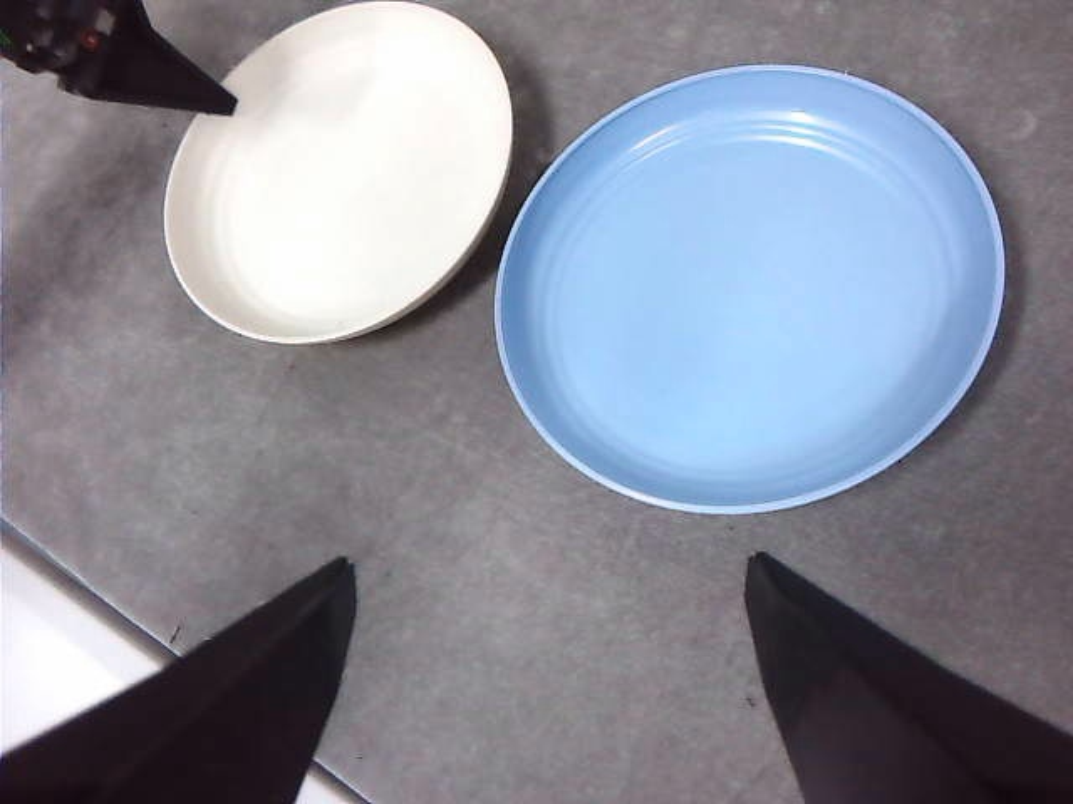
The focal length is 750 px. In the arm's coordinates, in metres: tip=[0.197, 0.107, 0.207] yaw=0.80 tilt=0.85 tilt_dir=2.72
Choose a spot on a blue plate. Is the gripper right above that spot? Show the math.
Blue plate: pixel (751, 285)
Going straight down, the gripper lands at: (728, 669)
Error right in the picture ≈ 0.024 m
Error up in the picture ≈ 0.155 m
Picture right, in the arm's axes = (cos(yaw), sin(yaw)) = (cos(0.80), sin(0.80)) = (0.697, 0.717)
Picture up, in the arm's axes = (-sin(yaw), cos(yaw)) = (-0.717, 0.697)
Move = error right × picture right + error up × picture up = 0.024 × (0.697, 0.717) + 0.155 × (-0.717, 0.697) = (-0.094, 0.125) m
New position = tip + move = (0.197, 0.107) + (-0.094, 0.125) = (0.103, 0.232) m
Distance to move = √((-0.094)² + 0.125²) = 0.156 m
Lined up (within 0.02 m)? 0.156 ≥ 0.02, so no
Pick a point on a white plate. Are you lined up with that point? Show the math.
White plate: pixel (334, 168)
Going straight down, the gripper lands at: (728, 669)
Error right in the picture ≈ -0.191 m
Error up in the picture ≈ 0.266 m
Picture right, in the arm's axes = (cos(yaw), sin(yaw)) = (cos(0.80), sin(0.80)) = (0.697, 0.717)
Picture up, in the arm's axes = (-sin(yaw), cos(yaw)) = (-0.717, 0.697)
Move = error right × picture right + error up × picture up = -0.191 × (0.697, 0.717) + 0.266 × (-0.717, 0.697) = (-0.324, 0.048) m
New position = tip + move = (0.197, 0.107) + (-0.324, 0.048) = (-0.127, 0.155) m
Distance to move = √((-0.324)² + 0.048²) = 0.328 m
Lined up (within 0.02 m)? 0.328 ≥ 0.02, so no
